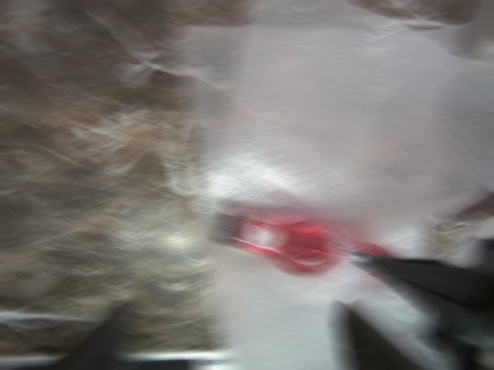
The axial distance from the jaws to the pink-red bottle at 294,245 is 9.8 cm.
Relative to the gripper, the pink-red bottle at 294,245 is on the right.
